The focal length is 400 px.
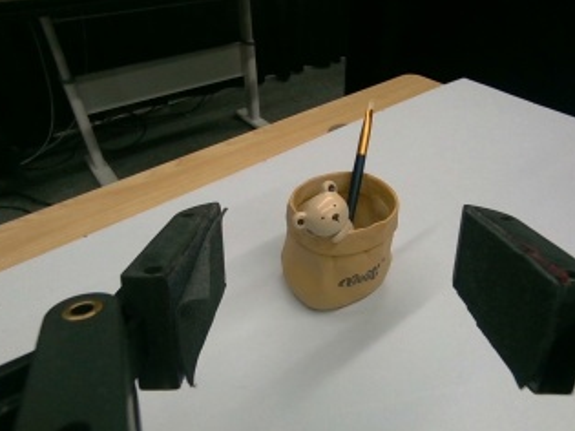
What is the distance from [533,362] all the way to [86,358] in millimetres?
76

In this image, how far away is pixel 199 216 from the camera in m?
0.094

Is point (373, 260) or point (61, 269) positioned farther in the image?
point (61, 269)

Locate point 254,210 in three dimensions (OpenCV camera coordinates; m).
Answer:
(-0.032, -0.005, 0.392)

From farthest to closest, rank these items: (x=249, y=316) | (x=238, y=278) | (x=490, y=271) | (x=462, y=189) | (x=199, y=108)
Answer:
1. (x=199, y=108)
2. (x=462, y=189)
3. (x=238, y=278)
4. (x=249, y=316)
5. (x=490, y=271)

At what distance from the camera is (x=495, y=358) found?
0.266m

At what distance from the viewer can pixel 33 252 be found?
382 mm

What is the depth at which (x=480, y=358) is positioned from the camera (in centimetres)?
26.6

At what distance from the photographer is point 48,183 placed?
164.8cm

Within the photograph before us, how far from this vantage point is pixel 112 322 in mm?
65

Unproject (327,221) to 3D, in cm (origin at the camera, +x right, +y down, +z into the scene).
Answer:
(2.4, 0.4, 23.5)

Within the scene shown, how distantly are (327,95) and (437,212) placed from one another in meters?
1.945

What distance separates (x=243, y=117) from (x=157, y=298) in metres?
1.973

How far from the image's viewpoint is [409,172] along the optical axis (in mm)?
434

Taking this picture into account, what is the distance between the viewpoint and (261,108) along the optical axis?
208.4cm

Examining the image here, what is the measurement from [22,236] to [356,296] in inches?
13.16

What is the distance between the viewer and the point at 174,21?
177.3 centimetres

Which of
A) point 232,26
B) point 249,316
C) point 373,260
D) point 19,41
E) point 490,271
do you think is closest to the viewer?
point 490,271

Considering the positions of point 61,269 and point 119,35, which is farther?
point 119,35

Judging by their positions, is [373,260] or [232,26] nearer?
[373,260]

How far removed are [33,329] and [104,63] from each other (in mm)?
1691

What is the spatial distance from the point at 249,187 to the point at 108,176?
1.344 meters

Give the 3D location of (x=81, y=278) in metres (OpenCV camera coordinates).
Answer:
(-0.170, 0.052, 0.332)
